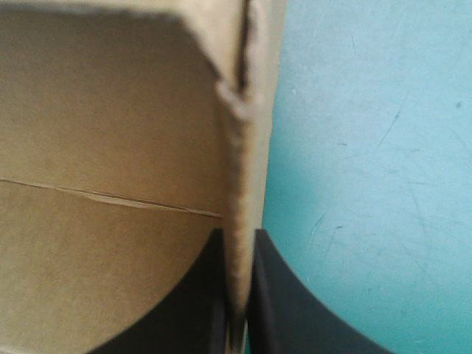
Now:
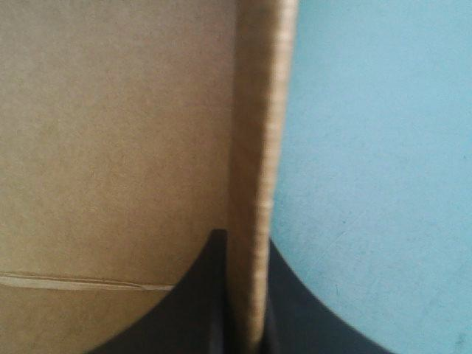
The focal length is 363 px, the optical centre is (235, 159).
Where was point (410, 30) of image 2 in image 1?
out of view
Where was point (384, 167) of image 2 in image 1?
out of view
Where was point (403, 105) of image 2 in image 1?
out of view
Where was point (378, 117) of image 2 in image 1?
out of view
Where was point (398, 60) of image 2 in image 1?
out of view
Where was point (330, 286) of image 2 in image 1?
[344, 36]
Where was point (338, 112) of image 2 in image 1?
out of view
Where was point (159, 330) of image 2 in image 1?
on the gripper
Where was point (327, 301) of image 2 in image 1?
[343, 54]
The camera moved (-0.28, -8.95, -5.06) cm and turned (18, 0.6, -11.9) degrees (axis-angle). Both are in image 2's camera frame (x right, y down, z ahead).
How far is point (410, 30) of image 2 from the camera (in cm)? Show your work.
Match in image 1: out of view, so can't triangulate
Depth: about 34.8 cm
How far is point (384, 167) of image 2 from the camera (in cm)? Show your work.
Match in image 1: out of view, so can't triangulate
Depth: about 31.5 cm
